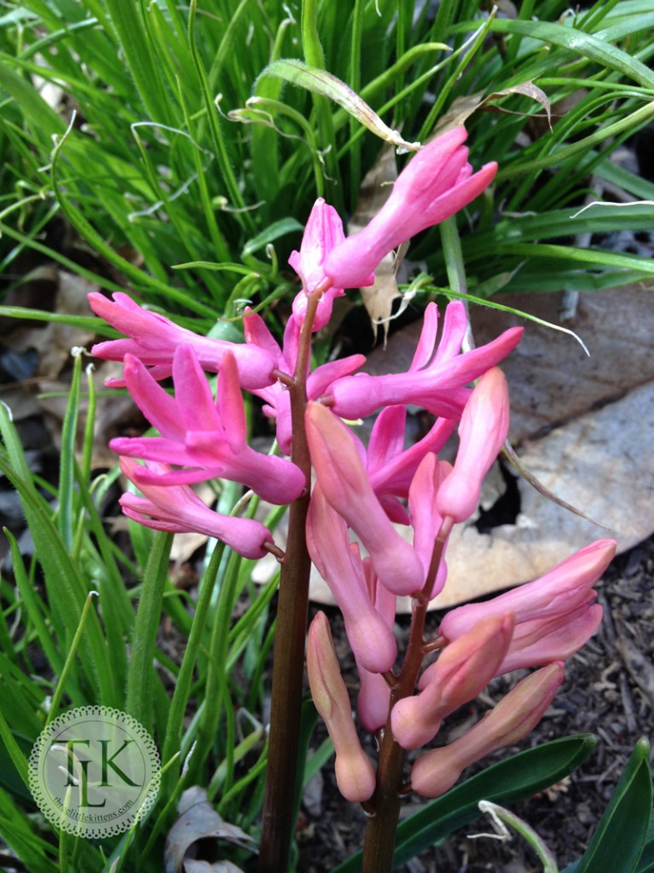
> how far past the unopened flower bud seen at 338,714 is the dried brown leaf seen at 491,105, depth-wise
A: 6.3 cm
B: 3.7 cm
A: 6.3 cm
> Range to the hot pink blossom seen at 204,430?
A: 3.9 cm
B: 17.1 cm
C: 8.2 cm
B: 17.1 cm
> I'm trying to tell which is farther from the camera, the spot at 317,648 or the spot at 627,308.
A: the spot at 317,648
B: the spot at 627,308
B: the spot at 627,308
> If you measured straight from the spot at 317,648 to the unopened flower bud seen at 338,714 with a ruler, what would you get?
1.1 cm
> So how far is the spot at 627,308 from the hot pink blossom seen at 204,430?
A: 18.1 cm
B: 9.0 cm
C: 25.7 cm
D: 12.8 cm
A: 18.1 cm
